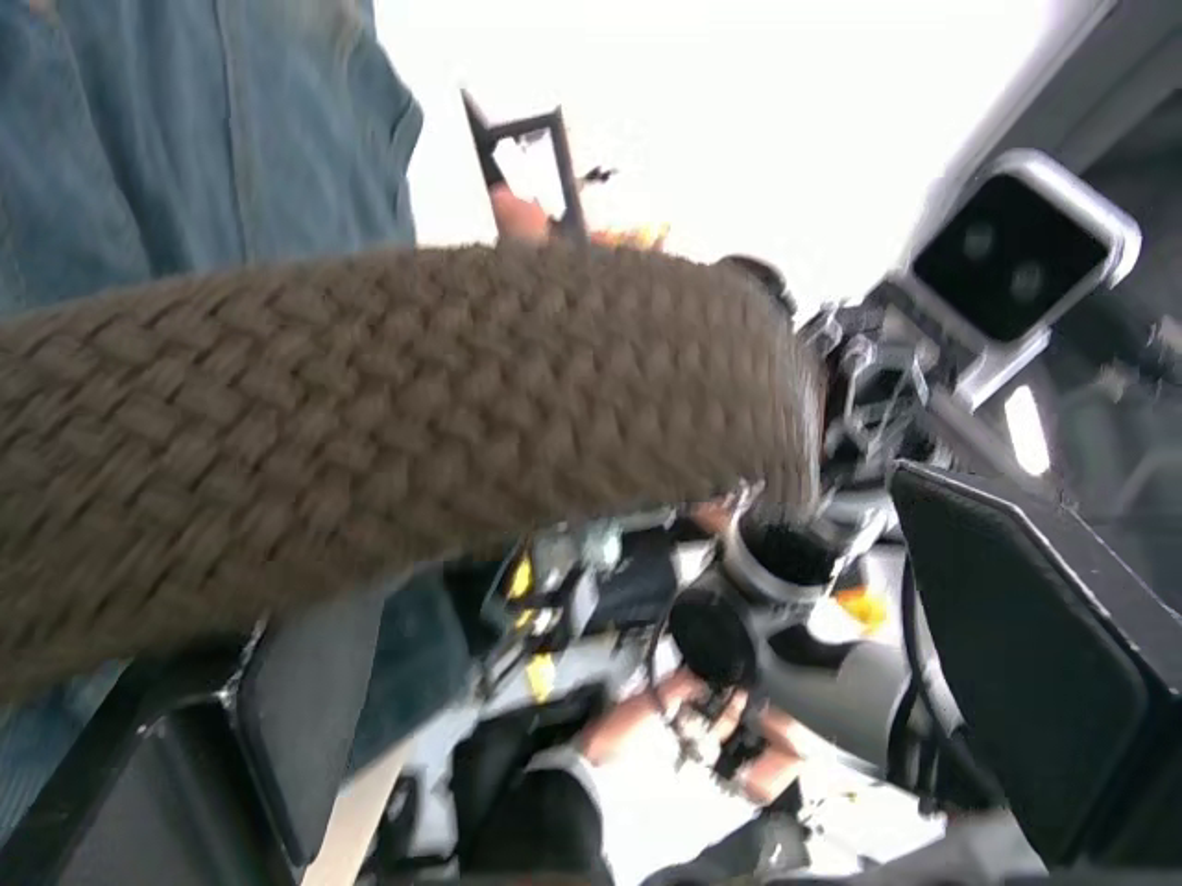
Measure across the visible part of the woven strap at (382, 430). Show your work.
Physical size ≈ 3.1 cm
Opposite edges: (340, 259), (415, 562)
Size in the image = √((415 − 340)² + (562 − 259)²) = 312 px
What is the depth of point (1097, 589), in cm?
6.6
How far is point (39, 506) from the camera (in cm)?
6.5
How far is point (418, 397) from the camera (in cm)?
6.7
